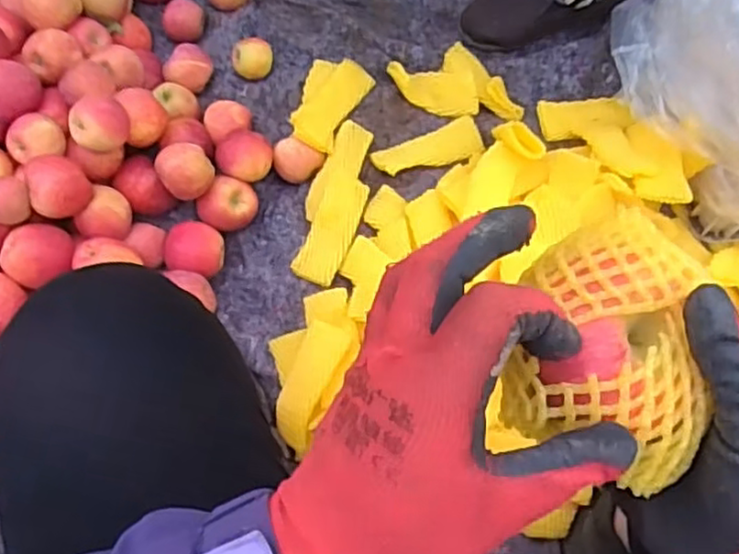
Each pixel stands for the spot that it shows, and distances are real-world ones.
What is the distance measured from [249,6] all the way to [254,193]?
36.7cm

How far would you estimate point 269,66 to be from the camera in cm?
108.3

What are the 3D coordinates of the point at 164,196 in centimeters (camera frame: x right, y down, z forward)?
(-29.4, -11.5, 97.8)

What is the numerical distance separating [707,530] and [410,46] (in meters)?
0.929

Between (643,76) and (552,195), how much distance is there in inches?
7.87

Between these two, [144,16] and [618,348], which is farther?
[144,16]

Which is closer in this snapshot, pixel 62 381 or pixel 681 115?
pixel 62 381

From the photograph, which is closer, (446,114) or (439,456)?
(439,456)

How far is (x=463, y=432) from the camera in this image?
0.247 metres

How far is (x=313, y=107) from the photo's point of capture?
98.5 cm

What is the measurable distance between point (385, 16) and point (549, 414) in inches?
38.25

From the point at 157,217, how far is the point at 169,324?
0.552 meters

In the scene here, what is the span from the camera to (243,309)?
3.130ft

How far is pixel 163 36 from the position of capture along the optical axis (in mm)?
1125

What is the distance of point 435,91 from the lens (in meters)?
1.021

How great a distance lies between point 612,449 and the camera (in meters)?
0.266

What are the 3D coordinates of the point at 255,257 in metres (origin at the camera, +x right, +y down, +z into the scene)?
(-0.167, -0.029, 0.997)

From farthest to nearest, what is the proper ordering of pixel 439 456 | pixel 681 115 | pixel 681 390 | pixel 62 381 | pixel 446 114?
pixel 446 114 > pixel 681 115 > pixel 62 381 > pixel 681 390 > pixel 439 456

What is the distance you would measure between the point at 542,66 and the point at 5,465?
0.932m

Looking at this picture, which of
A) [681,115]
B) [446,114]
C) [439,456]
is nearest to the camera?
[439,456]

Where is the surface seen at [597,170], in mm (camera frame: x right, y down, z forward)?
(300, -140, 896)

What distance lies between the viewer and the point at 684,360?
28.1cm

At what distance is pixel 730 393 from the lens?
26.8 cm
